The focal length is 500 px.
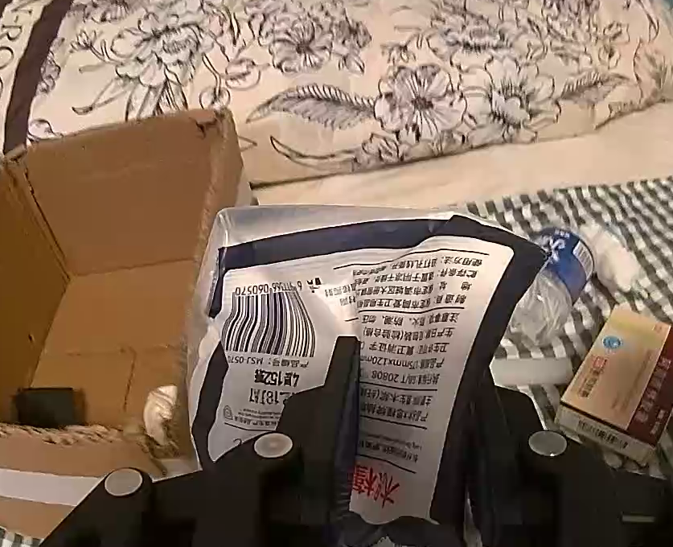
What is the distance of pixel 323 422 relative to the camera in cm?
9.0

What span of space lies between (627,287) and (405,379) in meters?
0.33

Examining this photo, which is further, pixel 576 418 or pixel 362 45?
pixel 362 45

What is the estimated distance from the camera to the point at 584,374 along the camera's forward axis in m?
0.30

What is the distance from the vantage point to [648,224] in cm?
41.8

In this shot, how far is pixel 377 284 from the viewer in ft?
0.38

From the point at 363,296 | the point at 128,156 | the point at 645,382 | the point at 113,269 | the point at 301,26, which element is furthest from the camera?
the point at 301,26

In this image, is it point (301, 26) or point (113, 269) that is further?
point (301, 26)

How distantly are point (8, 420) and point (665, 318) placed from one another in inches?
21.39

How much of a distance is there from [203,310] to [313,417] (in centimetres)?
7.1

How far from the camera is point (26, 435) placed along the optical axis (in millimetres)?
164

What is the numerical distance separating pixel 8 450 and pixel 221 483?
165 millimetres

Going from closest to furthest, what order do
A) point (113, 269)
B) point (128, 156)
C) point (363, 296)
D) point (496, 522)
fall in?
point (496, 522)
point (363, 296)
point (128, 156)
point (113, 269)

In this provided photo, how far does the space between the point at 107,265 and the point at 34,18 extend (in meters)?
0.32

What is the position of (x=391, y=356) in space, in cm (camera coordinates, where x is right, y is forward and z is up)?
(1.2, 10.7, -1.8)

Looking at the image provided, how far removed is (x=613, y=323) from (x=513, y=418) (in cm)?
28.6

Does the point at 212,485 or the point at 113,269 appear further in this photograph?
the point at 113,269

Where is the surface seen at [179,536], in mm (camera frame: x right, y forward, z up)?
(-28, 73, -45)

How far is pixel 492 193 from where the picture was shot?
497mm

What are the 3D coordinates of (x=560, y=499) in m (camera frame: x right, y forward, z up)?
(0.033, 0.065, -0.036)

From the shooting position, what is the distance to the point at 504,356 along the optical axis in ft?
1.16

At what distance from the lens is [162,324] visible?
40.4 centimetres

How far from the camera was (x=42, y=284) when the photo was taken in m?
0.41
